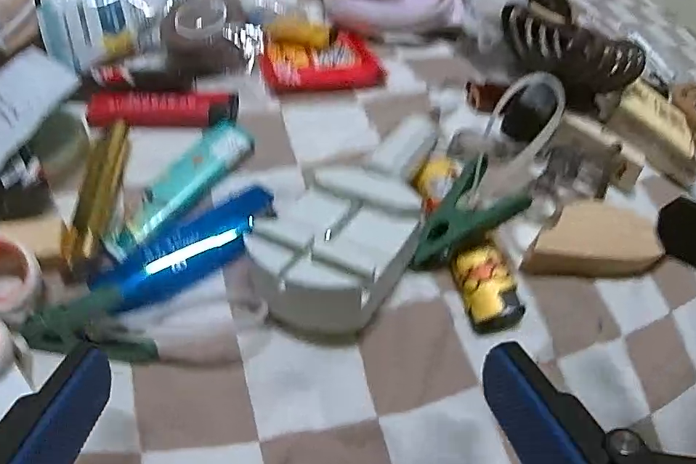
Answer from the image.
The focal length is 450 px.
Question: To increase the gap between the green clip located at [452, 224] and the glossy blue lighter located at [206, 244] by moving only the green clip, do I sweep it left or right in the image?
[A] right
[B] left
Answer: A

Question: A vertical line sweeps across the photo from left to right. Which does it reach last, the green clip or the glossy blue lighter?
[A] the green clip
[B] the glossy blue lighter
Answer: A

